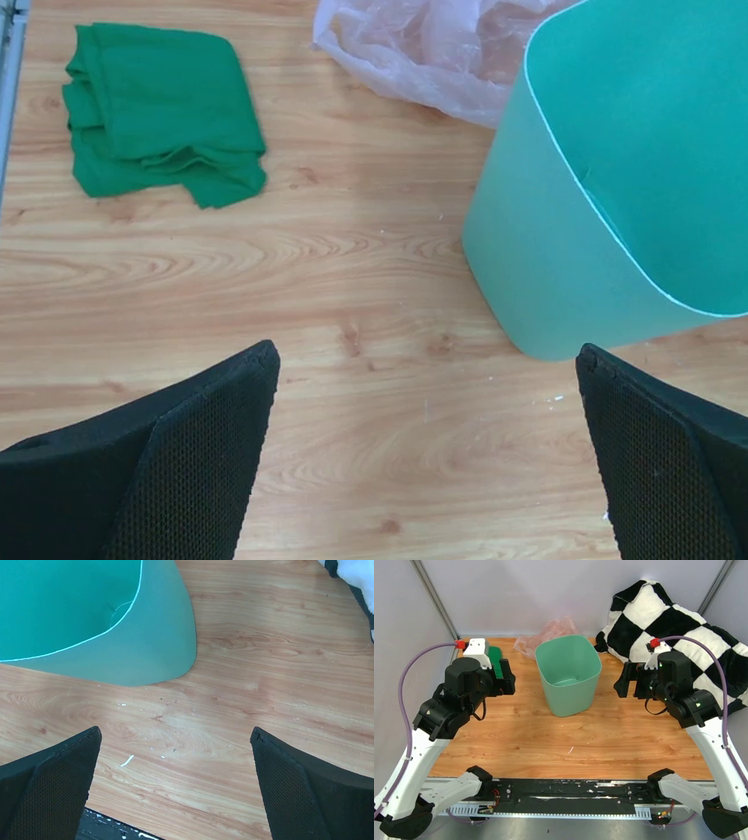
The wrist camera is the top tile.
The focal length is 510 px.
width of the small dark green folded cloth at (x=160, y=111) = 18.0 centimetres.
